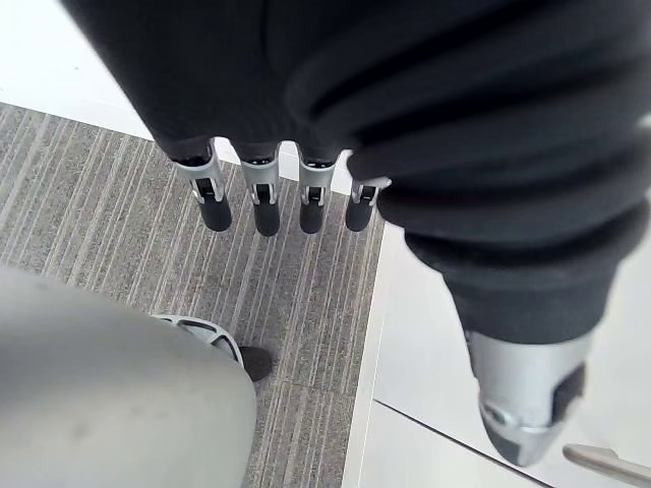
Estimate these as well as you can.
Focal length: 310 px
Q: So how far away from us is the striped floor near (92, 203) in this picture? (Unit: millimetres) Roughly is fine.
A: approximately 556 mm
Q: Which is the far one, point (48, 294) or point (447, 379)?
A: point (447, 379)
Q: Which object lies further away from the lens, point (436, 254) or point (126, 252)?
A: point (126, 252)
Q: Which object lies further away from the lens, point (118, 197) or point (215, 69)?
A: point (118, 197)
Q: From where this photo was taken, how far away is point (274, 379)? (Unit: millimetres) Roughly is fine.
A: approximately 550 mm
Q: From point (126, 252), how far is the striped floor near (92, 203)? (Unit: millimetres) Roughly is fine.
A: approximately 112 mm
